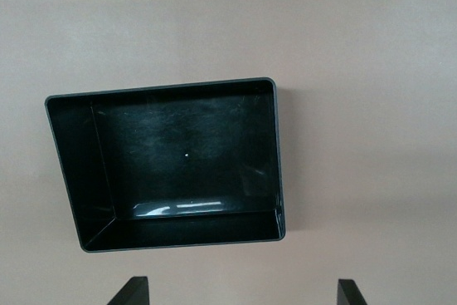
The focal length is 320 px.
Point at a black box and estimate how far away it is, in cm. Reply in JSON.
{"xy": [84, 176], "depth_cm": 49.9}
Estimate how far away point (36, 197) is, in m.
0.580
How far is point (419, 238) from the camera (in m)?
0.591
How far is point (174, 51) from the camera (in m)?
0.513
